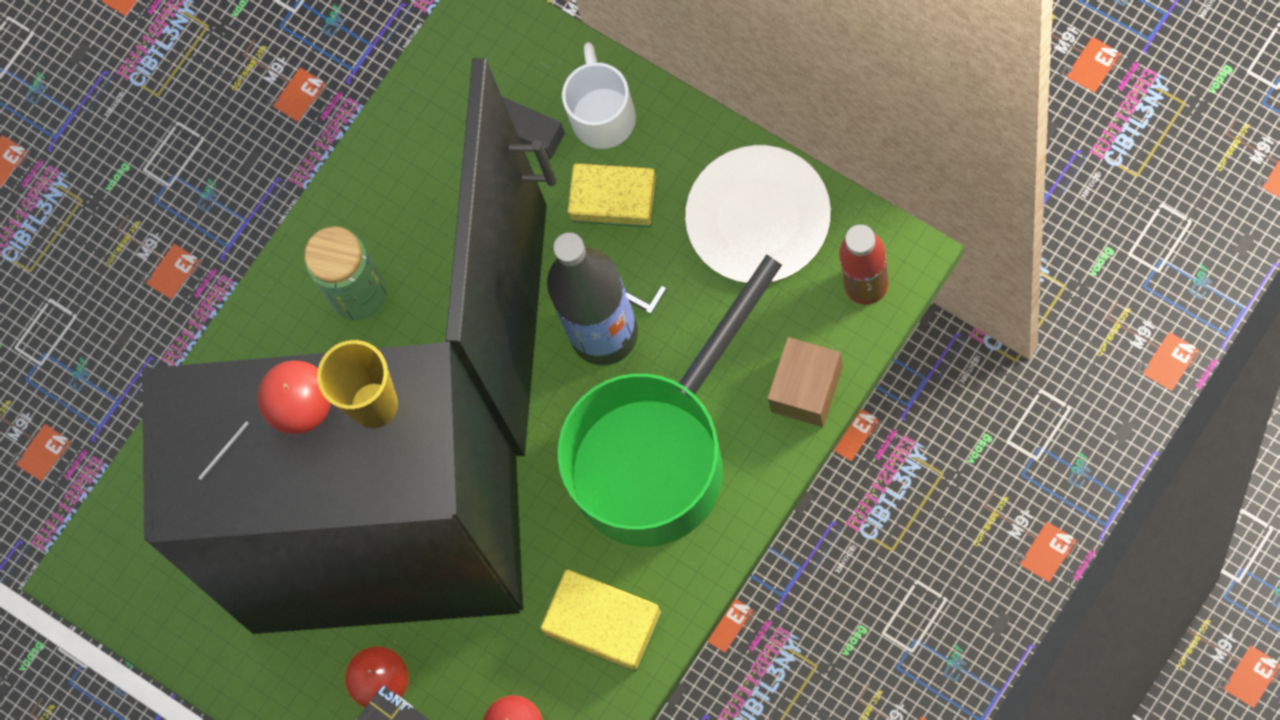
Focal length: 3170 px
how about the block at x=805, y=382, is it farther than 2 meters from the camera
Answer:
yes
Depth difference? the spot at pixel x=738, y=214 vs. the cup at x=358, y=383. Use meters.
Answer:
Close to 0.49 meters.
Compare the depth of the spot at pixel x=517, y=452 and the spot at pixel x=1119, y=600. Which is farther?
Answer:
I'd go with the spot at pixel x=517, y=452.
